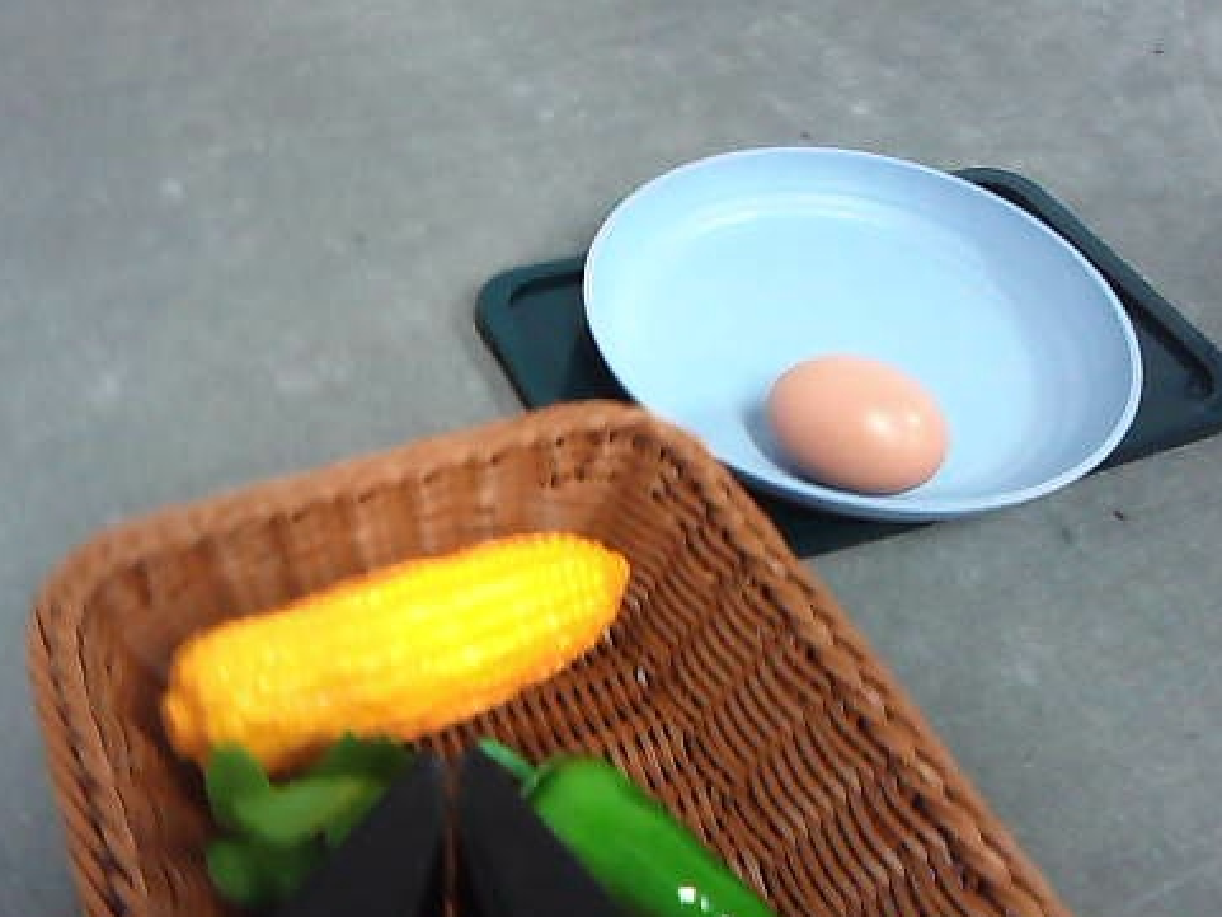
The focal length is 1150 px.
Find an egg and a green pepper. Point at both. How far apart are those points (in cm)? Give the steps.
Egg: pixel (857, 425), depth ≈ 38.3 cm
Green pepper: pixel (687, 897), depth ≈ 27.7 cm
Offset across the image ≈ 14.3 cm
Depth offset = 38.3 − 27.7 = 10.6 cm
Straight-line distance = √(offset across the image² + depth offset²) = √(14.3² + 10.6²) = 17.8 cm
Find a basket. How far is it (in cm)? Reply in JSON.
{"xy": [776, 684], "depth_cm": 31.4}
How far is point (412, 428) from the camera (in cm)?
43.1
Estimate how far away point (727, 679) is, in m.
0.329
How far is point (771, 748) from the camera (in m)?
0.315
